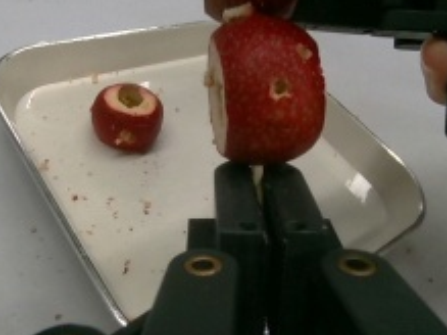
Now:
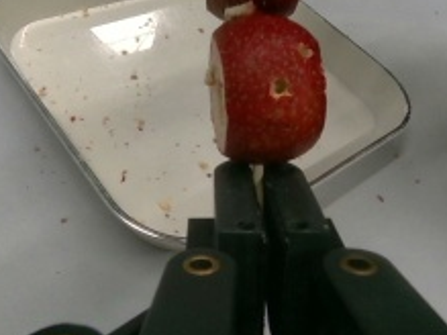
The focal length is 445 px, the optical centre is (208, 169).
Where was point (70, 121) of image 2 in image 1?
[72, 200]
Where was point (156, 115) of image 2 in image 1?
[163, 197]
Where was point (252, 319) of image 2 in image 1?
on the gripper
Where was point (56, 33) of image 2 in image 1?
[63, 100]
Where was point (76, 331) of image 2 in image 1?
on the gripper
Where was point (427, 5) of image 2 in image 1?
hidden
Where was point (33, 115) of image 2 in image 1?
[32, 190]
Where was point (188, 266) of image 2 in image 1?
on the gripper
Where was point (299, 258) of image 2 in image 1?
on the gripper
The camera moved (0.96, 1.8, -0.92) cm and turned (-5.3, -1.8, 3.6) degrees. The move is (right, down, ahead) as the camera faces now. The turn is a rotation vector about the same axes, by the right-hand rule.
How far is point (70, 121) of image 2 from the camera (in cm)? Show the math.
Match in image 1: (72, 200)
Lens distortion: small
Without the rotation = (72, 200) rotated by (5.3, 1.8, -3.6) degrees = (88, 167)
Parallax in y = 167 - 121 = 46 px
Pixels from centre = 167 - 169 = -2 px
Depth = (focal length * move down - pixels from centre * move ahead) / parallax = (445 * 1.8 - (-2) * (-0.92)) / 46 = (801 - 1.84) / 46 = 799.16 / 46 = 17.4 cm
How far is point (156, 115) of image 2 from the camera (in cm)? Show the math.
Match in image 1: (163, 197)
Lens distortion: small
Without the rotation = (163, 197) rotated by (5.3, 1.8, -3.6) degrees = (178, 158)
Parallax in y = 158 - 115 = 43 px
Pixels from centre = 158 - 169 = -11 px
Depth = (focal length * move down - pixels from centre * move ahead) / parallax = (445 * 1.8 - (-11) * (-0.92)) / 43 = (801 - 10.12) / 43 = 790.88 / 43 = 18.4 cm
